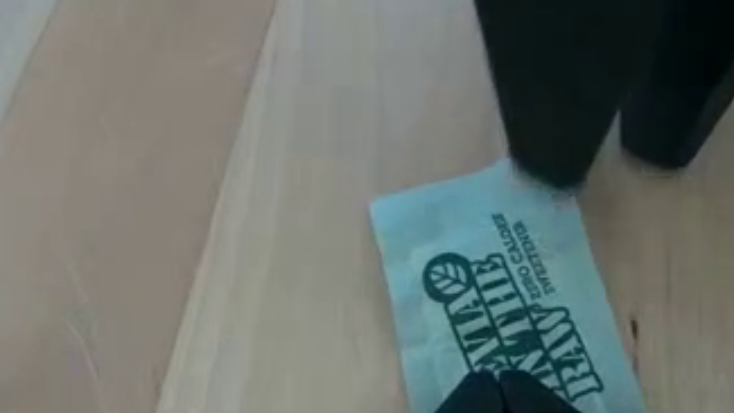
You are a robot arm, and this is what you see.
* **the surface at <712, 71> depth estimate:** 10.5 centimetres
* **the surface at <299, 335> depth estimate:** 11.0 centimetres
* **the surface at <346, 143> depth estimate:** 12.4 centimetres
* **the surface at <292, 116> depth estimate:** 12.8 centimetres
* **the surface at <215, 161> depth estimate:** 12.7 centimetres
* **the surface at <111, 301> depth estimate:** 11.7 centimetres
